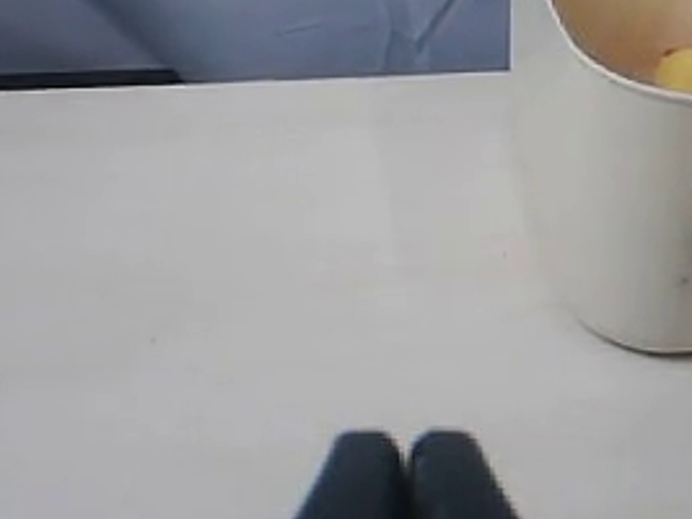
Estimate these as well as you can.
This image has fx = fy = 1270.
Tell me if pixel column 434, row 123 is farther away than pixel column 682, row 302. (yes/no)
Yes.
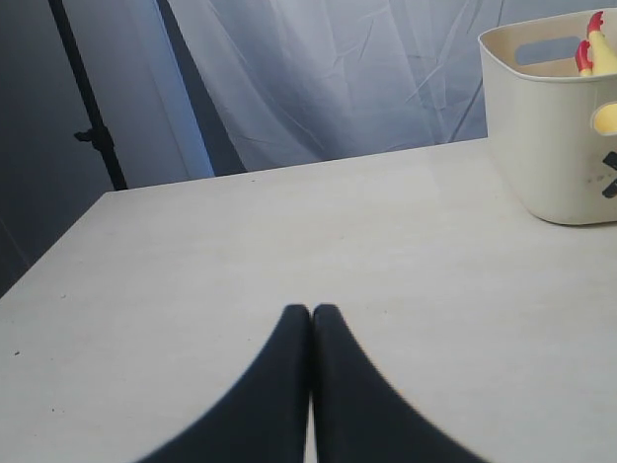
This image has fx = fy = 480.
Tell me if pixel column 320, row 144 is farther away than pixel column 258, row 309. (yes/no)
Yes.
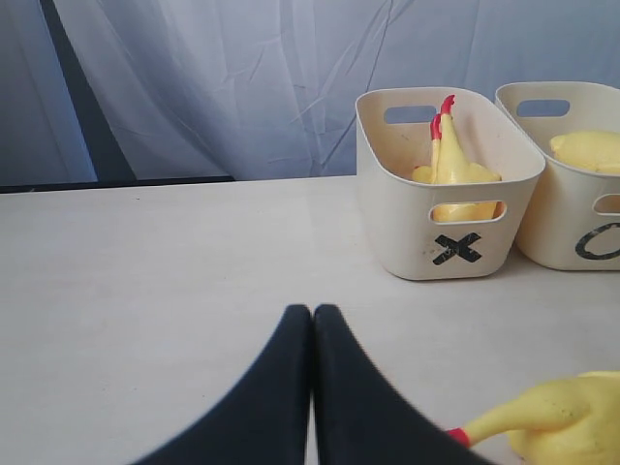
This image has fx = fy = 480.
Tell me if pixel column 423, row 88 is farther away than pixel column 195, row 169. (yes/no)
No.
